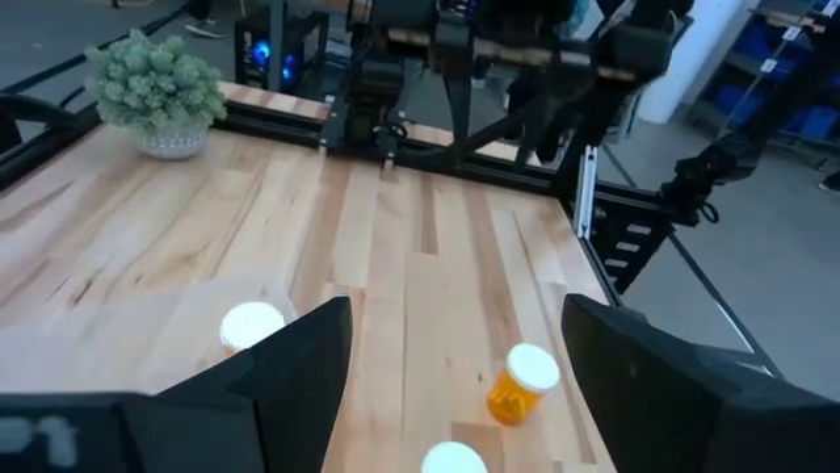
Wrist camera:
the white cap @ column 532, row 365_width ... 44 mm
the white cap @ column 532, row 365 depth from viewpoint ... 359 mm
